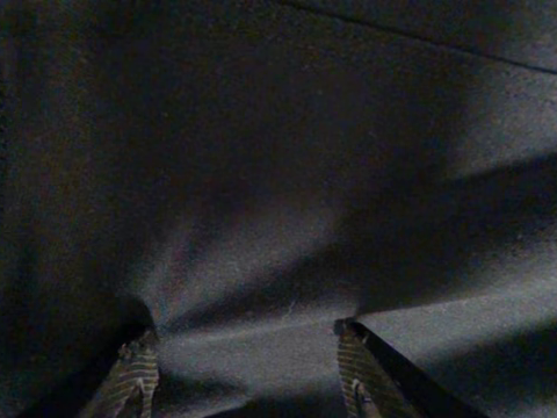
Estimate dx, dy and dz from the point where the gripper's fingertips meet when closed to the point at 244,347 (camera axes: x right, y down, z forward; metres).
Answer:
(-0.001, 0.004, 0.008)

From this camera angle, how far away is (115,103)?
0.069 meters

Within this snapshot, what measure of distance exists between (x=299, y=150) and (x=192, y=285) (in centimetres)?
4.0

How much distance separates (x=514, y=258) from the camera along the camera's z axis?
0.352ft

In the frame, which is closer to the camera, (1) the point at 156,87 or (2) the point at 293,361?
(1) the point at 156,87

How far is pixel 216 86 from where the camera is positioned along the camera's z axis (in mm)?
71

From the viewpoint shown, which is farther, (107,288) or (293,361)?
(293,361)

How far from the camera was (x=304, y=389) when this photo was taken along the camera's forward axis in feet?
0.383

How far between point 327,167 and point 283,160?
0.035 feet

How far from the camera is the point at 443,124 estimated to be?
0.293 feet

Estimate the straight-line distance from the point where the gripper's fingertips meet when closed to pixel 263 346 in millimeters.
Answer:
11

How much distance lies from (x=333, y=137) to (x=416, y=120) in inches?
0.79

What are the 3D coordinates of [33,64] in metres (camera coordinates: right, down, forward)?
(-0.043, -0.025, 0.063)

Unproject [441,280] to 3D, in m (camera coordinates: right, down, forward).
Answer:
(0.044, 0.020, 0.107)

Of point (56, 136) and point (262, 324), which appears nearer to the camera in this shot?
point (56, 136)

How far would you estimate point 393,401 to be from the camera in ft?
0.213

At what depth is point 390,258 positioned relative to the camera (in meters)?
0.101

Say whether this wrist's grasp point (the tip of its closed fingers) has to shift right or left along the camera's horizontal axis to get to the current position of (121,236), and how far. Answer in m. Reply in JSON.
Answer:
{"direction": "left", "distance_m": 0.025}

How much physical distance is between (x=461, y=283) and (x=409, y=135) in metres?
0.047

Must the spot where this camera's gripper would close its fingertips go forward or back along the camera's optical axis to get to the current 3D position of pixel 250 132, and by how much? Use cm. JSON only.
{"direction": "back", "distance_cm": 1.8}

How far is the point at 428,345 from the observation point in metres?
0.121

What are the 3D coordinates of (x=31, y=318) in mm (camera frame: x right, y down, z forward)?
(-56, 25, 81)

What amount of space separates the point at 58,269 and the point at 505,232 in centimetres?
11.2

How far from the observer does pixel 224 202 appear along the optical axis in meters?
0.082

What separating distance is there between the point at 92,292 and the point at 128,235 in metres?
0.017
